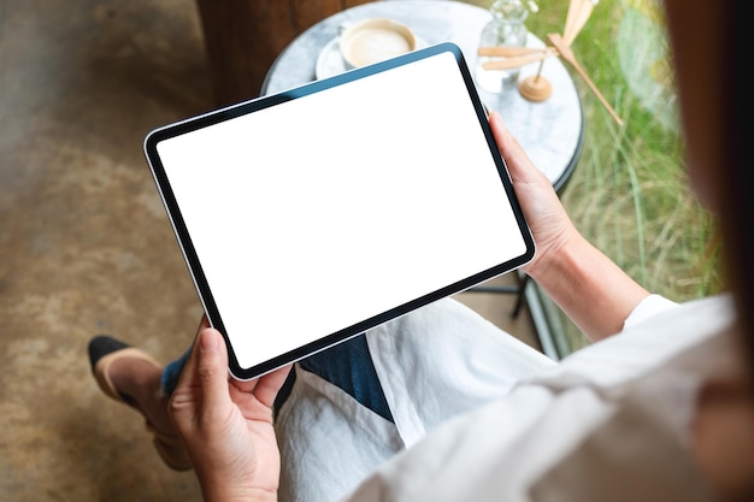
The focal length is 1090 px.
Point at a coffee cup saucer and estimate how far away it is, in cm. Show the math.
Pixel: (337, 61)
Opposite edges: (317, 64), (424, 40)
Size in pixels = sqrt((424 - 317)^2 + (64 - 40)^2) = 110 px
True size ≈ 12.4 cm
Depth = focal length * true size / size in pixels = 1090 * 12.4 / 110 = 122.9 cm
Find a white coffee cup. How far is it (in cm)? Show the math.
Pixel: (375, 41)
Opposite edges: (340, 47), (414, 36)
Size in pixels = sqrt((414 - 340)^2 + (47 - 36)^2) = 75 px
True size ≈ 8.3 cm
Depth = focal length * true size / size in pixels = 1090 * 8.3 / 75 = 120.6 cm
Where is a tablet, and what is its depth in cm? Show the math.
Pixel: (340, 206)
Opposite edges: (184, 253), (499, 155)
Size in pixels = sqrt((499 - 184)^2 + (253 - 155)^2) = 330 px
True size ≈ 28.8 cm
Depth = focal length * true size / size in pixels = 1090 * 28.8 / 330 = 95.1 cm
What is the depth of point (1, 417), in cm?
139.8
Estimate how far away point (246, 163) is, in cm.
92.6
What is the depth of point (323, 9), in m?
1.401
